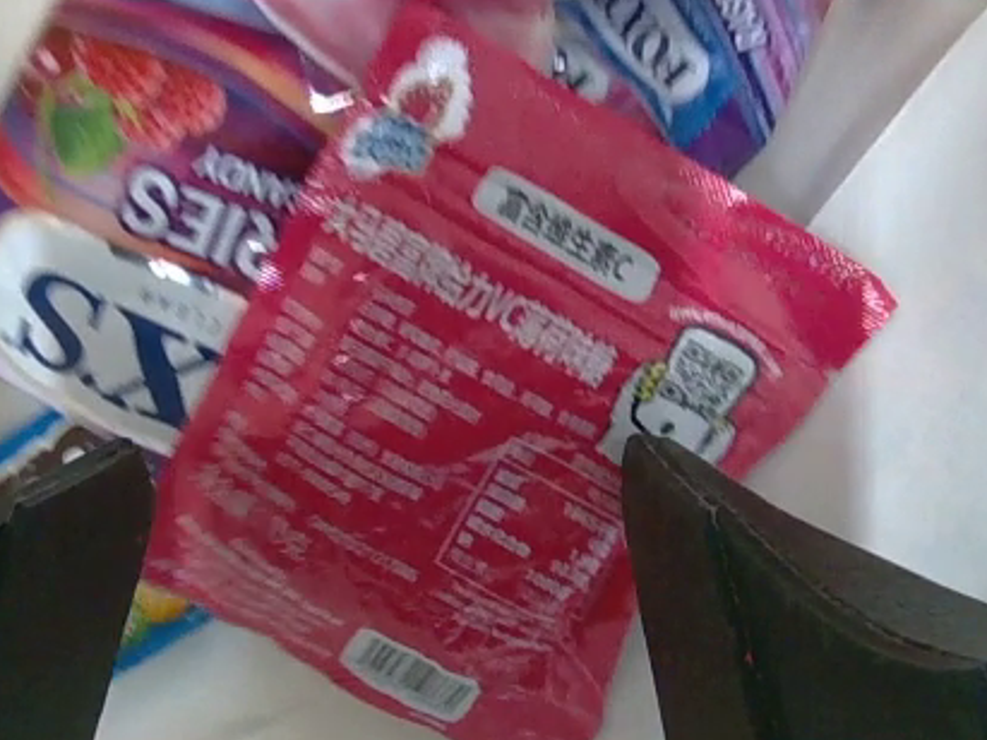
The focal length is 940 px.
whats the distance gripper tips -> the red-pink packet at 493,227
I need it in centimetres.
4.2 centimetres.

whats the distance gripper tips -> the blue chip bag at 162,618
I need it in centimetres.
7.4 centimetres.

